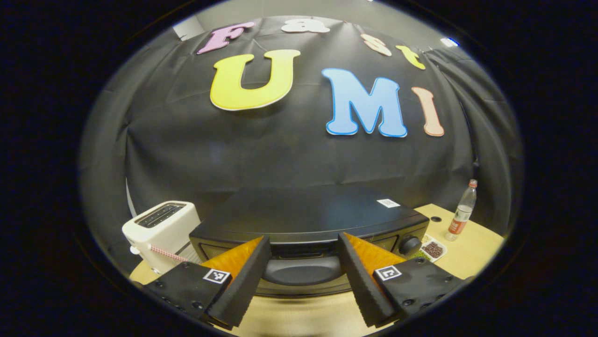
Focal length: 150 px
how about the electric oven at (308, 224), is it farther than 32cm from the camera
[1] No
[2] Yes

1

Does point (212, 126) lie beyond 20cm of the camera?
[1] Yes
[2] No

1

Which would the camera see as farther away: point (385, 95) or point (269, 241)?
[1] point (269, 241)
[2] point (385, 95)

2

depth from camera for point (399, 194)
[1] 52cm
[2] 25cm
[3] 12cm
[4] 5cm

1

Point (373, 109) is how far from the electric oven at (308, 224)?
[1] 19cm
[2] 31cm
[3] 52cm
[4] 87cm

3

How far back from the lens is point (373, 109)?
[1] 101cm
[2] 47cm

2

